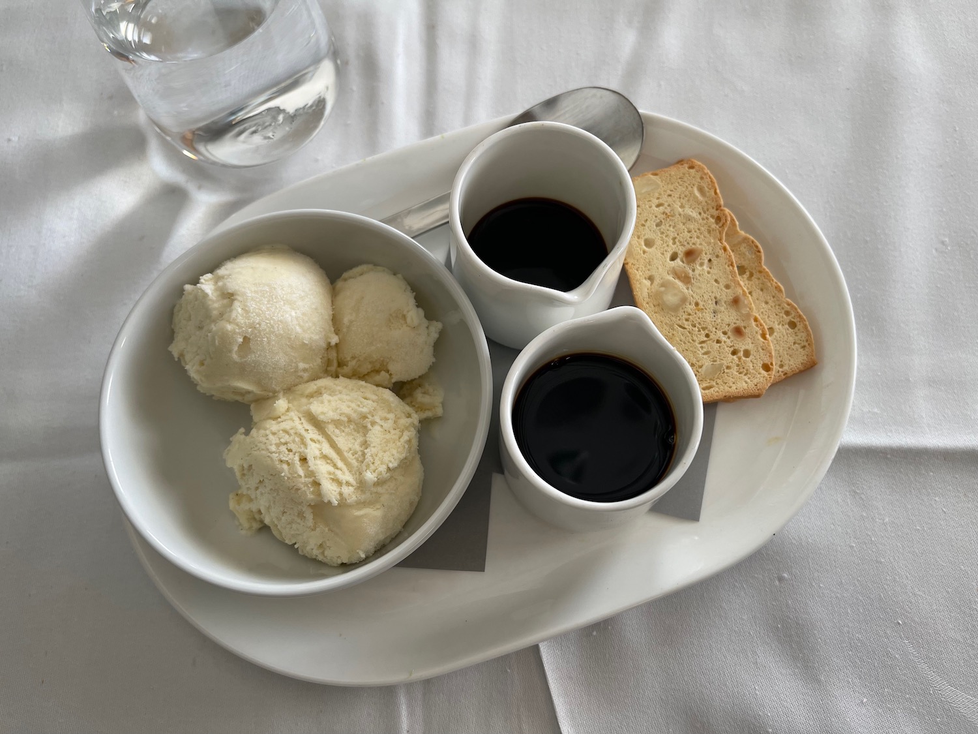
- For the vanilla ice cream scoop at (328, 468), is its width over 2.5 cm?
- Yes.
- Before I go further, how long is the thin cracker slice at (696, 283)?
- 8.5 cm.
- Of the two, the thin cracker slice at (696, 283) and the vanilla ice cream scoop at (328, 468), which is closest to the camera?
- The vanilla ice cream scoop.
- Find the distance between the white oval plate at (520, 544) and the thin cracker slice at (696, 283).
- 11.1 cm.
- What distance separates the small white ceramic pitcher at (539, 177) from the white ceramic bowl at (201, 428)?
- 14.0 cm.
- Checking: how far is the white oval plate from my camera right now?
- 26.3 cm.
